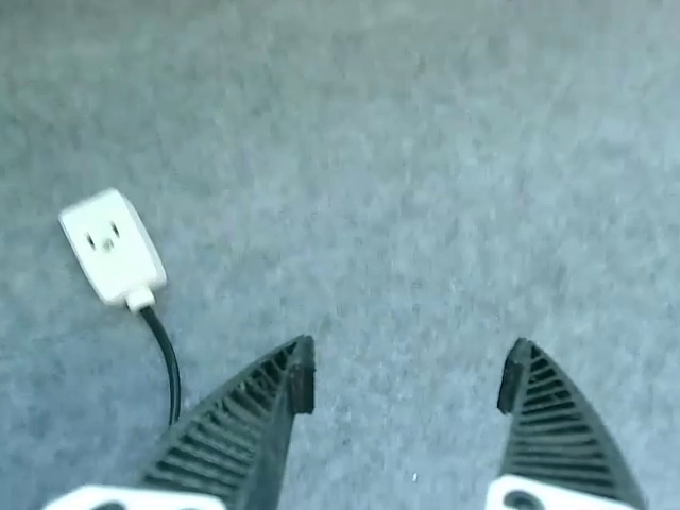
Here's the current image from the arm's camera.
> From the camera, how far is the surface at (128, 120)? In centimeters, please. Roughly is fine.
Roughly 28 centimeters.
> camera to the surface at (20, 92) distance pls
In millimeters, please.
288 millimeters or so.
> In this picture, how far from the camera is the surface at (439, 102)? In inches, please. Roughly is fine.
12 inches.
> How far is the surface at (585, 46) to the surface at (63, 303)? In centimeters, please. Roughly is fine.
My estimate is 35 centimeters.
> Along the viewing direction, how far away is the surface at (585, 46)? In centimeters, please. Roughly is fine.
About 32 centimeters.
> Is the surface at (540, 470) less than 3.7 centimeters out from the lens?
no
